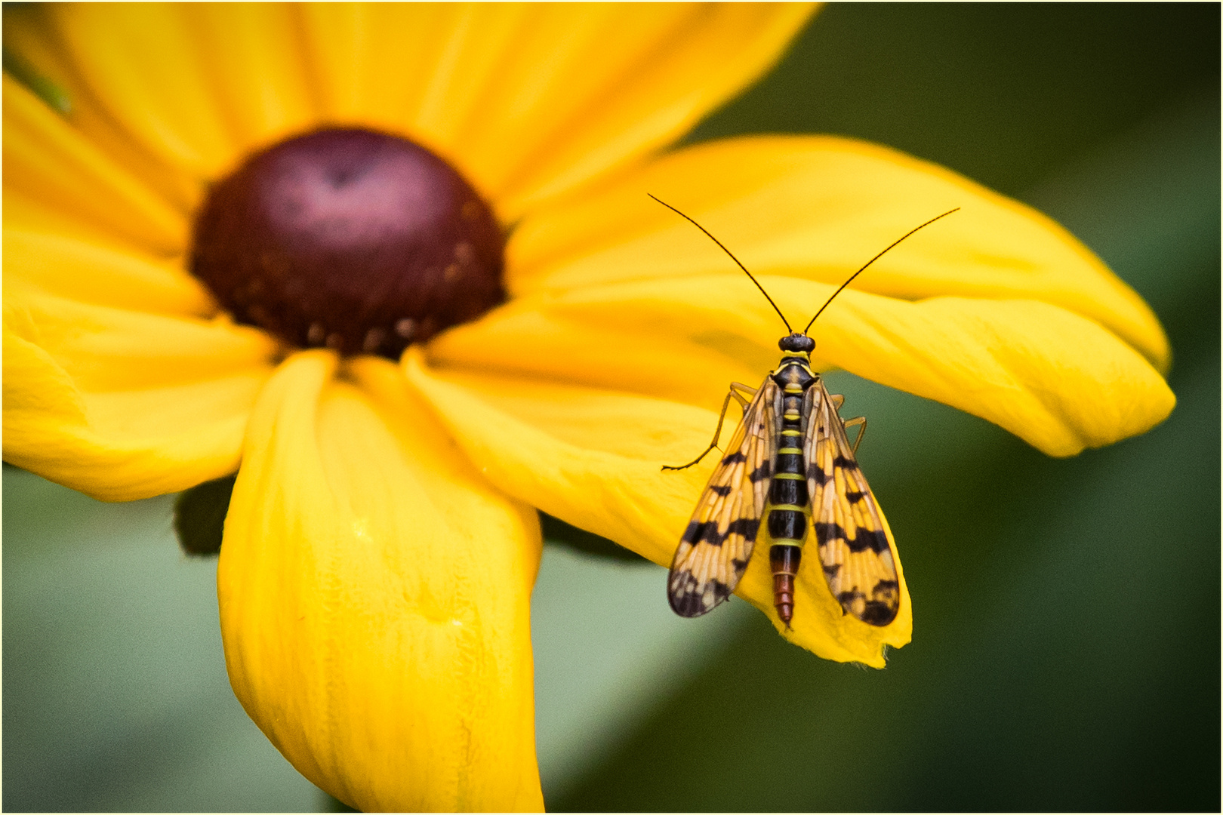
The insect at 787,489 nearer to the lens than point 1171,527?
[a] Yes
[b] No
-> a
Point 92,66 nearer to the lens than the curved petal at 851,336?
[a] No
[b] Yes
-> a
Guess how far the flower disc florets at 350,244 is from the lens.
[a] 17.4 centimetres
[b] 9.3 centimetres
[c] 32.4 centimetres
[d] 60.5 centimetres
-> b
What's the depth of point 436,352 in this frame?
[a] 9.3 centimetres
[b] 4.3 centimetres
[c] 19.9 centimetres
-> a
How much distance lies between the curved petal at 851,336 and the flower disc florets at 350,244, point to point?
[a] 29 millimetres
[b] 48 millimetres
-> a
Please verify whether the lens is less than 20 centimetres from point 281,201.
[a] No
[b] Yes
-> b
